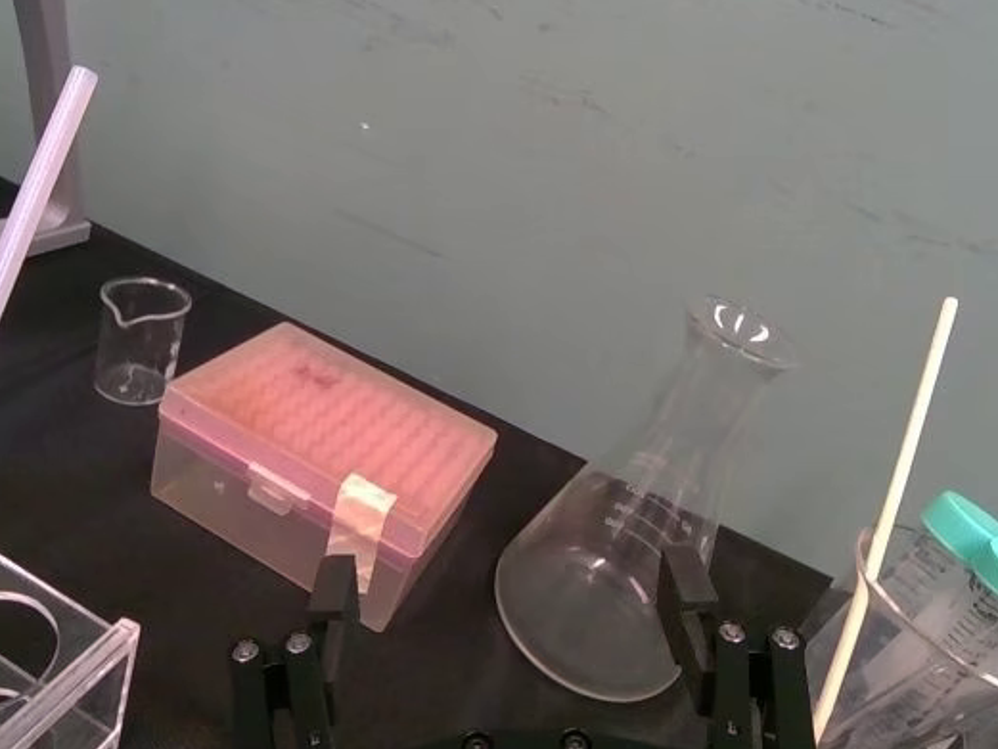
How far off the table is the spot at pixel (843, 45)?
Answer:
25.5 centimetres
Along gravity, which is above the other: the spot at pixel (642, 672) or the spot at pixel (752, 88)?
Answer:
the spot at pixel (752, 88)
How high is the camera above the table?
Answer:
23.4 centimetres
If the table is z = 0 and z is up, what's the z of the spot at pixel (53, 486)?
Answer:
0.0 centimetres
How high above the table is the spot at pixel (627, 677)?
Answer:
1.7 centimetres
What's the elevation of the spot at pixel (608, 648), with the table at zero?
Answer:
2.7 centimetres
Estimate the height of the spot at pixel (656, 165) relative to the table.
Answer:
12.4 centimetres
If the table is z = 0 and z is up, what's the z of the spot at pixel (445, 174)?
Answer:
4.6 centimetres
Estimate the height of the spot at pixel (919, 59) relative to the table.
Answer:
26.3 centimetres
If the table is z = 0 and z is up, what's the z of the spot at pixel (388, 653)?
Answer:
0.0 centimetres
